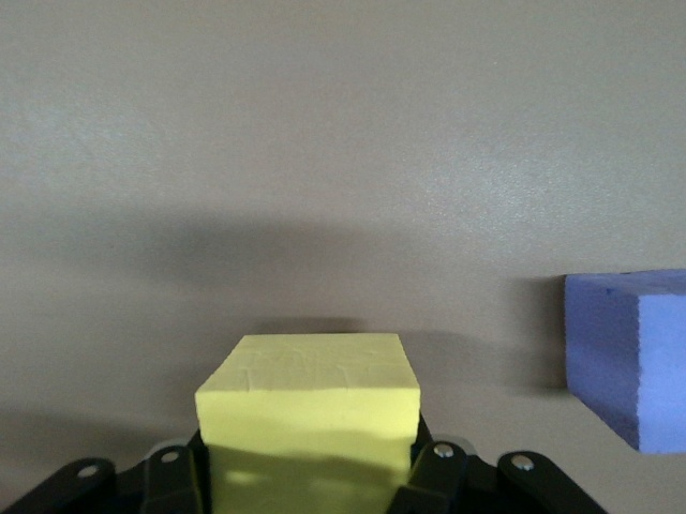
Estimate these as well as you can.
Q: Find the distance between the point at (647, 59) and the point at (62, 408). (in cm)
A: 34.3
Q: Work out how far the point at (647, 59) is from the camera's viewpoint. (in cm)
A: 19.0
Q: I'd like the distance from the camera to the point at (174, 241). (in cm)
A: 21.2
Q: how far away is the point at (132, 73) from the camera in this shot
(in cm)
A: 20.6
Q: Compute the norm of the vector from the point at (79, 245) to the point at (512, 479). (in cm)
A: 22.2
Q: Tell me how far into the scene the point at (513, 348) sits, measured from the camera. (in cm)
A: 20.4
Q: The point at (79, 245) or the point at (512, 479), farther from camera?
A: point at (79, 245)
Q: For this image, determine the depth of the point at (62, 408). (in cm)
A: 22.4
